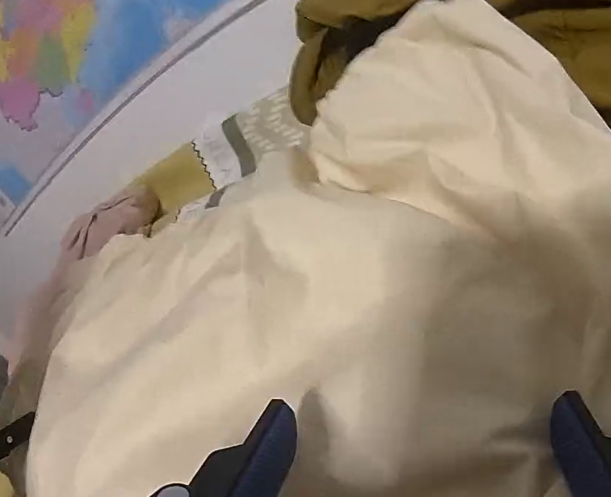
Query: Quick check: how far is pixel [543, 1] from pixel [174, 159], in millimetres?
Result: 434
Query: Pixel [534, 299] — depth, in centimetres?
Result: 11.3
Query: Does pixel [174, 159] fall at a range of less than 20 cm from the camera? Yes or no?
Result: no
